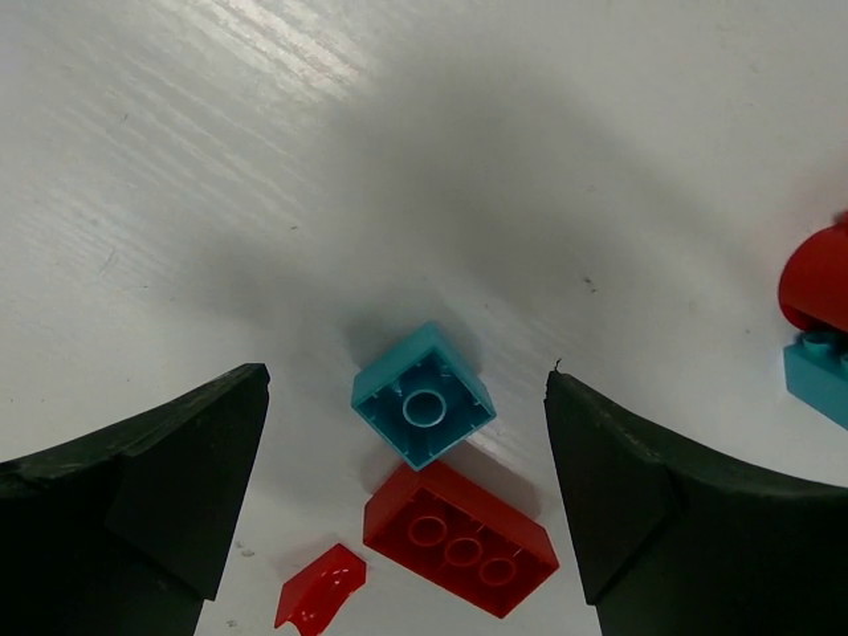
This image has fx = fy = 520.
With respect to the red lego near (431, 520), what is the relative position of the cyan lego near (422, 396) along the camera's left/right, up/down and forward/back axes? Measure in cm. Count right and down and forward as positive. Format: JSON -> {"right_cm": -0.3, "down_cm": -4.4, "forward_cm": -1.4}
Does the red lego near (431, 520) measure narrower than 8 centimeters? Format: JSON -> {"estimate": true}
